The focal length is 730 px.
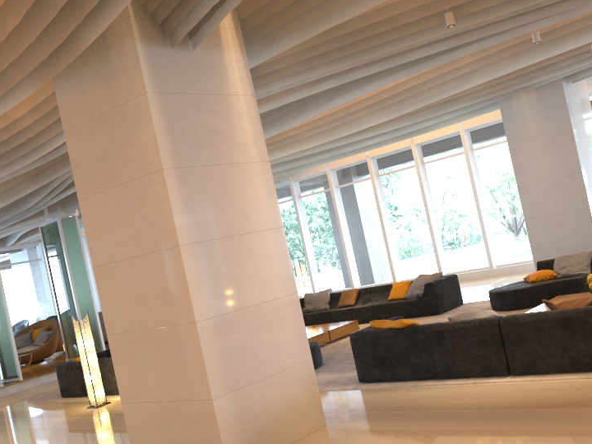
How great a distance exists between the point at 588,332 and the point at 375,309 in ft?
22.7

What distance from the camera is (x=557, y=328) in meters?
6.53

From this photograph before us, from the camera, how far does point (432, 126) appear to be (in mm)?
15592

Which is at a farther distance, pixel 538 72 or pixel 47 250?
pixel 47 250

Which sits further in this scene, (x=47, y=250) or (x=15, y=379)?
(x=47, y=250)

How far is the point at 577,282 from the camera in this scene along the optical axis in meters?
10.7

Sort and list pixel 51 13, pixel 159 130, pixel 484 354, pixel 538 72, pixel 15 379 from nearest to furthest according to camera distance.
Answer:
1. pixel 51 13
2. pixel 159 130
3. pixel 484 354
4. pixel 538 72
5. pixel 15 379

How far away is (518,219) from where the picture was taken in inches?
647

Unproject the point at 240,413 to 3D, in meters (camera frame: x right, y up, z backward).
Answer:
(-0.45, -1.57, -5.98)

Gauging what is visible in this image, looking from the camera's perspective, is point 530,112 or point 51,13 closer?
point 51,13

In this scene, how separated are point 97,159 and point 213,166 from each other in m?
1.03

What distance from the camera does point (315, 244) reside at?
20.5m

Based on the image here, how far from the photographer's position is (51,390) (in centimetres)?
1380

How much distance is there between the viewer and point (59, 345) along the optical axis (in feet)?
63.7

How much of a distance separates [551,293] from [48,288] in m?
17.4

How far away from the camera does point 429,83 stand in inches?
448

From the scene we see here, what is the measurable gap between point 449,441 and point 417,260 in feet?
42.9

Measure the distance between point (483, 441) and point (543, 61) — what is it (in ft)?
26.5

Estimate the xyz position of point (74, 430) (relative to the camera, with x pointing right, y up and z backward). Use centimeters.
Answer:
(-279, -263, -927)

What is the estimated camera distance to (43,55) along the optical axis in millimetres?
5992

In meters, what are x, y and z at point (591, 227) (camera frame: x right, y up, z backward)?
(5.24, -0.09, -12.74)

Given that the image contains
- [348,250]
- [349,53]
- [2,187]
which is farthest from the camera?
[348,250]

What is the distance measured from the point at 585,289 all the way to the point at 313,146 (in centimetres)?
650
